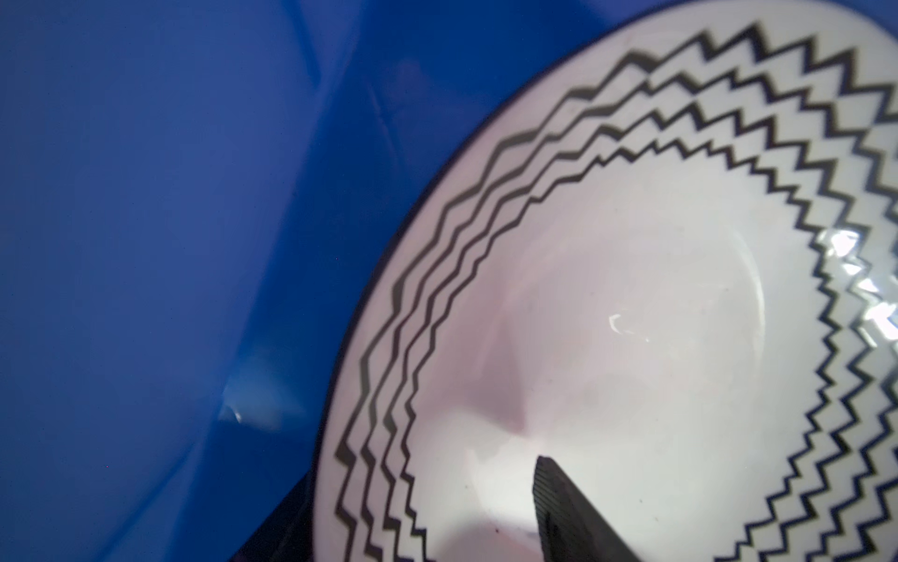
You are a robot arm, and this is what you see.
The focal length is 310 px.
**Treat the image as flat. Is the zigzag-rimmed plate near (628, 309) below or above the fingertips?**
Above

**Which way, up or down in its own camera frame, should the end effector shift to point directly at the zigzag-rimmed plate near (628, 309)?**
Up

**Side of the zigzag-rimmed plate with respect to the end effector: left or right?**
Right

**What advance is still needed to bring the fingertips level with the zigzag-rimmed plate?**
1.1 inches

